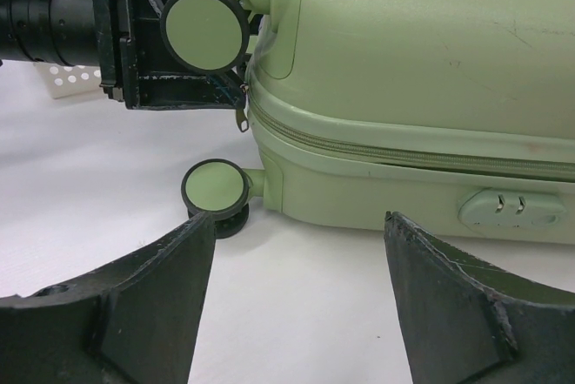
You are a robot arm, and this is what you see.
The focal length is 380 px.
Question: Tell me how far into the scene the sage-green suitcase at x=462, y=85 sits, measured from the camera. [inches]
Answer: About 8.9 inches

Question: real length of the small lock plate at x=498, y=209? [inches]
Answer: About 3.1 inches

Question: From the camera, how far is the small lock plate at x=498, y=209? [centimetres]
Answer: About 28.5 centimetres

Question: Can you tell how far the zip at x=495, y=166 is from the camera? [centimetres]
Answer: About 26.0 centimetres

